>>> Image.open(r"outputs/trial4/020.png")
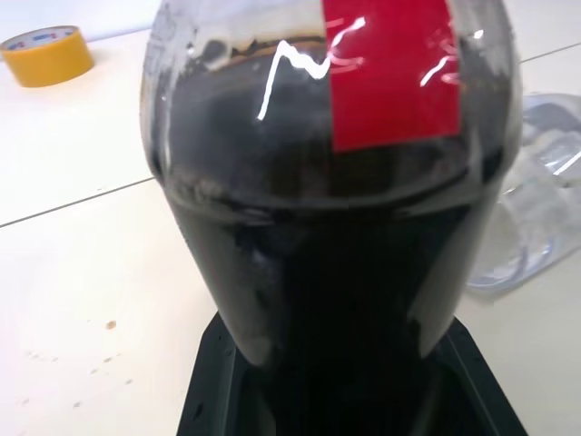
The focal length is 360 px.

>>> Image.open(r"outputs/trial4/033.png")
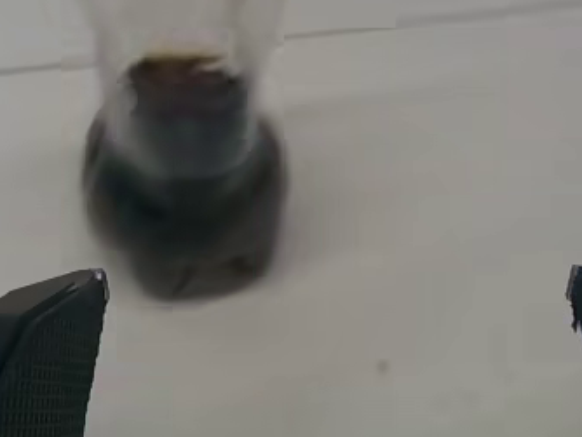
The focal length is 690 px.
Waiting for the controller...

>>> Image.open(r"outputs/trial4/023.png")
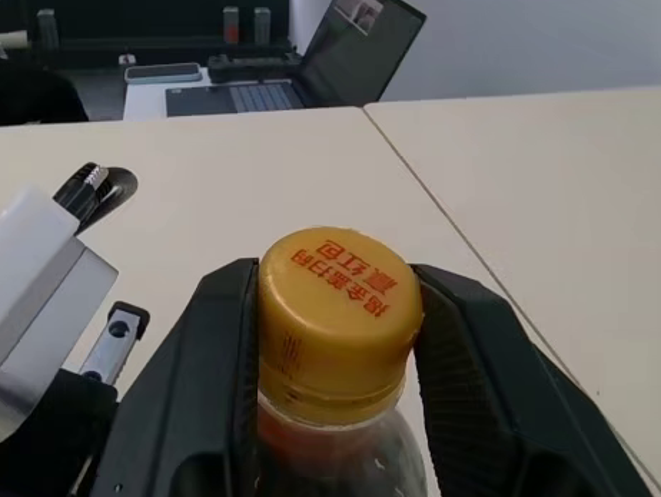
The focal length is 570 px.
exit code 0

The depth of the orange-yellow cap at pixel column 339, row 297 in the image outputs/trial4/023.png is 85 millimetres.
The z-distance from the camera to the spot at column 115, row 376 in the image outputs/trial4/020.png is 144 millimetres.
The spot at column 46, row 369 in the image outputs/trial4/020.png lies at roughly 149 millimetres from the camera.
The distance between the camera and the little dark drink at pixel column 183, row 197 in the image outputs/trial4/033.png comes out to 157 millimetres.
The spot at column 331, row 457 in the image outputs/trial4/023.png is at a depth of 99 millimetres.
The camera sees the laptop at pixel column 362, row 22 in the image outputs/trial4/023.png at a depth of 877 millimetres.
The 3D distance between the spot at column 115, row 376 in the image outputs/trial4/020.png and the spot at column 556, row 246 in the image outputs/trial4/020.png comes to 205 millimetres.
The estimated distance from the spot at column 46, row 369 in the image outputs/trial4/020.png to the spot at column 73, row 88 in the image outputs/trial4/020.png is 337 millimetres.
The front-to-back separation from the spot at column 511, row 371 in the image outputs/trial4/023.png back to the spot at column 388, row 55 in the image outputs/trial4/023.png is 763 millimetres.
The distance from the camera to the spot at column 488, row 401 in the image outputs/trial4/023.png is 68 millimetres.
